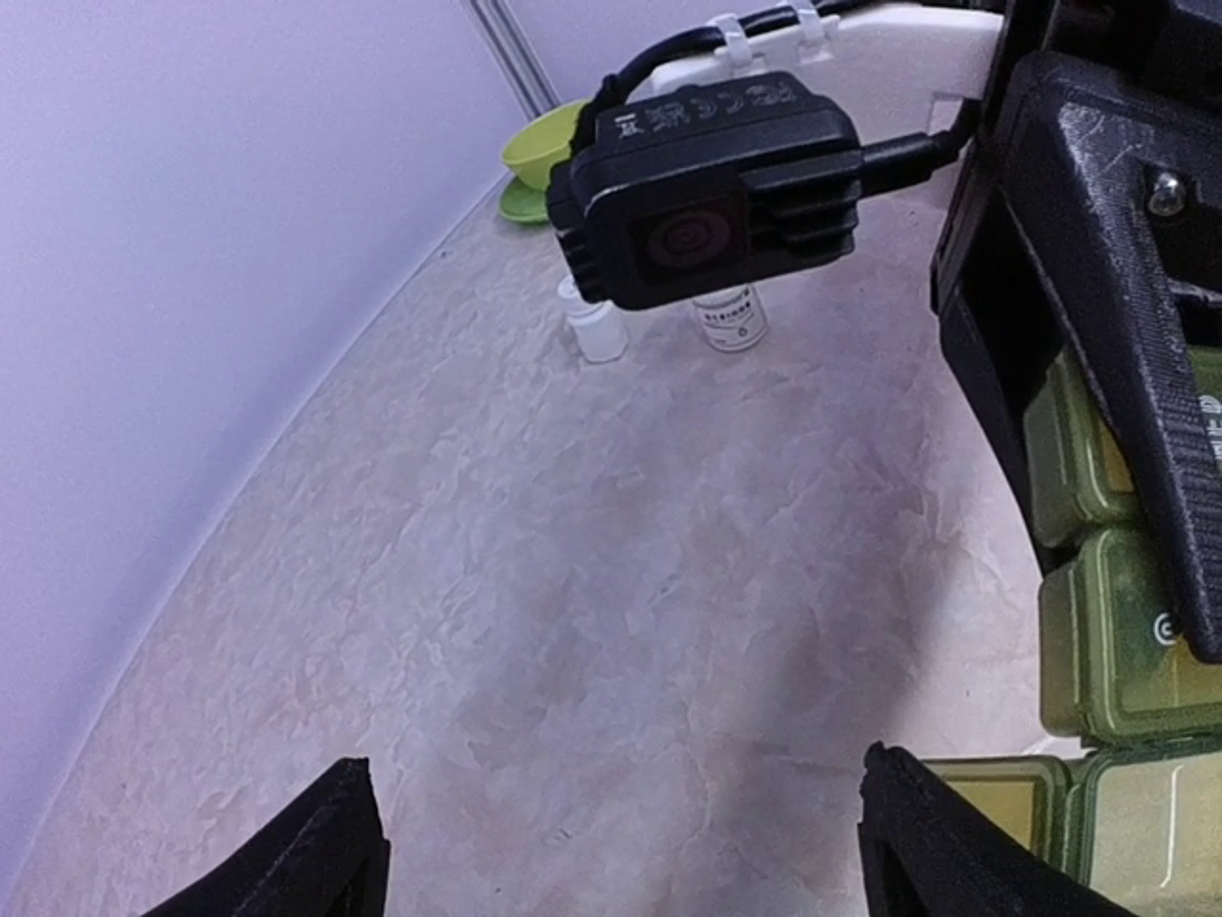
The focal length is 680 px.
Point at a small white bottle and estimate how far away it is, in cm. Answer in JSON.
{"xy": [732, 319], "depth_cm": 33.6}
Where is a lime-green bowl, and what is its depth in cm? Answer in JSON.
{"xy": [537, 148], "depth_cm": 56.6}
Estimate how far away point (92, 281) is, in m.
0.40
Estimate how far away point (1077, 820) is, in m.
0.06
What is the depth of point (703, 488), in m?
0.31
